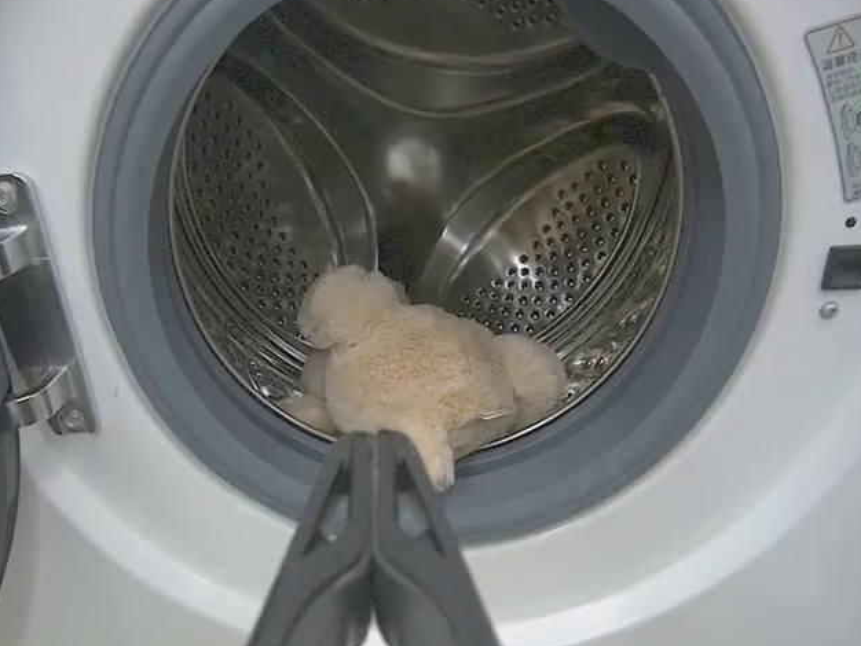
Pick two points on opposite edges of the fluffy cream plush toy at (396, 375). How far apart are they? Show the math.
True size ≈ 16.9 cm
Edge pixels: (303, 335), (519, 428)
Size in pixels = √((519 − 303)² + (428 − 335)²) = 235 px
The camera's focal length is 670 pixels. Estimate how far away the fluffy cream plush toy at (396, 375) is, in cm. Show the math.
Depth = focal length × true size / size in pixels = 670 × 16.9 / 235 = 48.2 cm
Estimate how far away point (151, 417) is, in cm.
38.7
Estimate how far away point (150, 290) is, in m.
0.350
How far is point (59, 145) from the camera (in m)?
0.317
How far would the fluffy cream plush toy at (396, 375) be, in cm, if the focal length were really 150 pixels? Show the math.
Depth = focal length × true size / size in pixels = 150 × 16.9 / 235 = 10.8 cm
